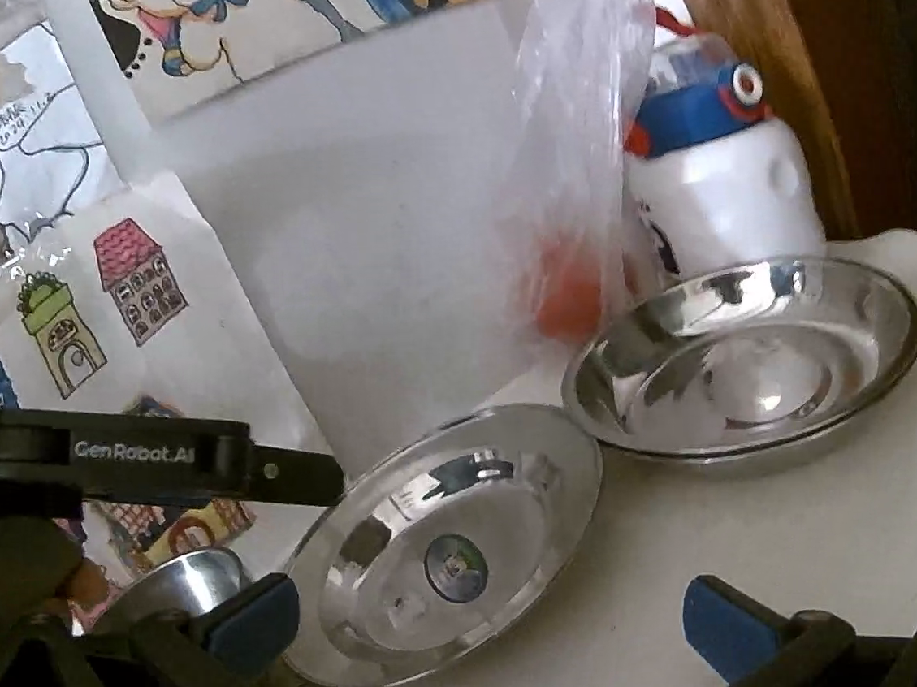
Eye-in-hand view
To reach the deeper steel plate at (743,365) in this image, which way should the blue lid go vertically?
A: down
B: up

A

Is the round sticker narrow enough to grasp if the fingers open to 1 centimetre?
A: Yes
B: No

B

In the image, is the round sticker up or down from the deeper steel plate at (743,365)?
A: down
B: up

A

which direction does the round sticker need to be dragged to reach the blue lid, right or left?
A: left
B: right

B

